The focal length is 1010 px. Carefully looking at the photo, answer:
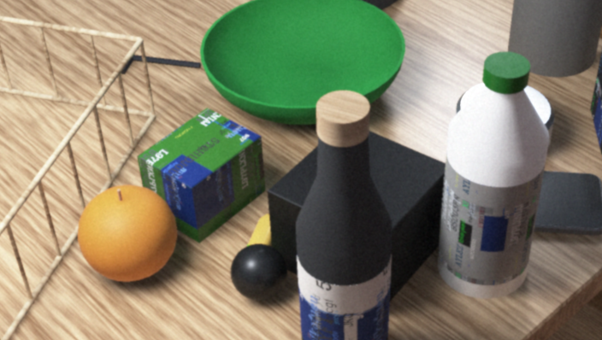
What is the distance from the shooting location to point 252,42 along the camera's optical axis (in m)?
0.994

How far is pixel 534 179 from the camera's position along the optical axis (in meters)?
0.692

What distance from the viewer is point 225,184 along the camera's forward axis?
0.807m

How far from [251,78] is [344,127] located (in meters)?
0.426

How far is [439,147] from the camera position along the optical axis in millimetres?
894

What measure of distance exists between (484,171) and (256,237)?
0.677ft

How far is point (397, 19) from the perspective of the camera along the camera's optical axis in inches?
41.38

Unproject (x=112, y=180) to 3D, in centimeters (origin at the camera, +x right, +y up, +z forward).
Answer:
(-16.2, -0.9, 86.9)

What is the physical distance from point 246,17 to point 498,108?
0.391 meters

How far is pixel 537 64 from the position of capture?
0.963 metres

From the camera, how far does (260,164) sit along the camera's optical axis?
2.738ft

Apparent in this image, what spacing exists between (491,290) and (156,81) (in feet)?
1.326

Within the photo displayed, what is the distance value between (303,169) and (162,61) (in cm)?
29.8

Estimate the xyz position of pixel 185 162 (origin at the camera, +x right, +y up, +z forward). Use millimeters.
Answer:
(-90, 6, 795)

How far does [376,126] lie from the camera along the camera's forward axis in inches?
36.21

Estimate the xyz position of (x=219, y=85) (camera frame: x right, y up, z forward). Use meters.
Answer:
(-0.072, 0.075, 0.890)

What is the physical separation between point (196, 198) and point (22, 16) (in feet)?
1.338

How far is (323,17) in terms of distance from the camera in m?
1.006
